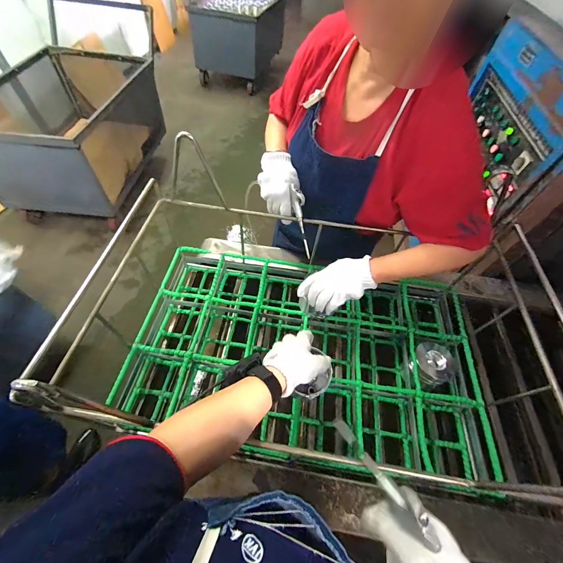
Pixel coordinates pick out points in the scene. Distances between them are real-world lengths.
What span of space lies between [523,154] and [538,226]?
0.837 ft

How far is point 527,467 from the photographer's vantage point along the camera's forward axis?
69.3 cm

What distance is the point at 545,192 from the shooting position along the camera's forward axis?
2.421 ft

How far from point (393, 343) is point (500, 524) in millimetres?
403

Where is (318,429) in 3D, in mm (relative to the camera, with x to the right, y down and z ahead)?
(85, 347, 649)

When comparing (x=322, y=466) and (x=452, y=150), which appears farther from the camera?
(x=322, y=466)

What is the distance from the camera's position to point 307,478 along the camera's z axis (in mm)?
573

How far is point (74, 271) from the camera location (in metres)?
1.70

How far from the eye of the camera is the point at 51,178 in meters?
1.64

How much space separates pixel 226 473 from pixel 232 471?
0.01 m

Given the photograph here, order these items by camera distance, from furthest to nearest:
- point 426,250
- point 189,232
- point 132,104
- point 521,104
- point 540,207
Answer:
1. point 189,232
2. point 132,104
3. point 521,104
4. point 540,207
5. point 426,250

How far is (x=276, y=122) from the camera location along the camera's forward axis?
70.6 cm

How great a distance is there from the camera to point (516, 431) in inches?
28.97

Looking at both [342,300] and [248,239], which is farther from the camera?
[248,239]

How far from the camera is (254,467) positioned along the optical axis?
22.32 inches

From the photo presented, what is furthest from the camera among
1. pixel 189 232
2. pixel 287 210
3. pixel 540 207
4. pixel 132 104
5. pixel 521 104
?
pixel 189 232

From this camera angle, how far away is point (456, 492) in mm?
604

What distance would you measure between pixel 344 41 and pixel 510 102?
784 millimetres

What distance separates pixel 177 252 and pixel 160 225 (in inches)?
60.45

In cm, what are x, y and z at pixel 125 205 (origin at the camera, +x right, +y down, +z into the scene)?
(-107.1, -51.8, 183.9)

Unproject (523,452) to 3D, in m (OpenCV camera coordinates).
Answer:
(0.599, 0.427, 0.708)

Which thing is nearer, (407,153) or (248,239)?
(407,153)

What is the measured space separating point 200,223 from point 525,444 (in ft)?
7.48
